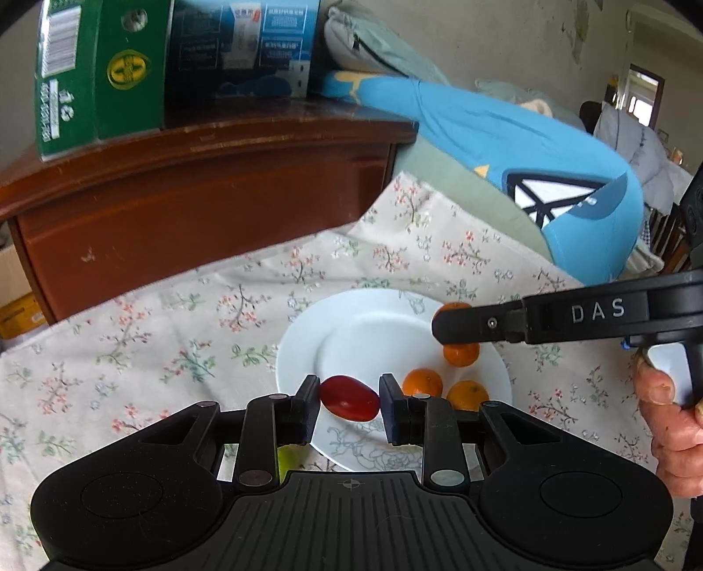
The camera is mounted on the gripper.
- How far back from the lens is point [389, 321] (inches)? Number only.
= 12.8
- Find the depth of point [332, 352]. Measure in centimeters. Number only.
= 28.4
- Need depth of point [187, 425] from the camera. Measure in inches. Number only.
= 3.2
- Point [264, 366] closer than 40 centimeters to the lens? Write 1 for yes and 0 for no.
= 1
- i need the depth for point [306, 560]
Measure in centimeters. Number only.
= 3.9
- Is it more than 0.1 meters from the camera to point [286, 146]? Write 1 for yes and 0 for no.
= 1
